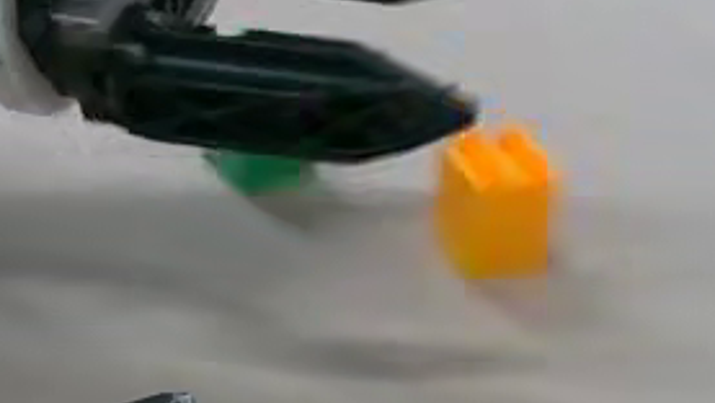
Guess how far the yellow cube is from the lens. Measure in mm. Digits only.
318
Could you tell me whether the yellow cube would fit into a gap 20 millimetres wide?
No.
